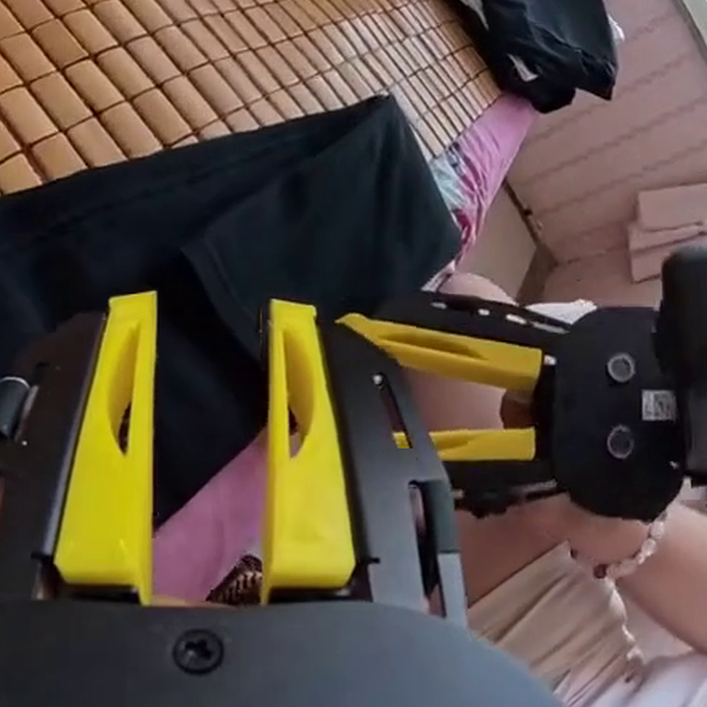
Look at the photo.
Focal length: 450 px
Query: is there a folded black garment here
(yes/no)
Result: Yes.
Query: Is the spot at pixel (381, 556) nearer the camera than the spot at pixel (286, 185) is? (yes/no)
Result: Yes.
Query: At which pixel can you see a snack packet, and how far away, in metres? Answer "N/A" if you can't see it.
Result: N/A
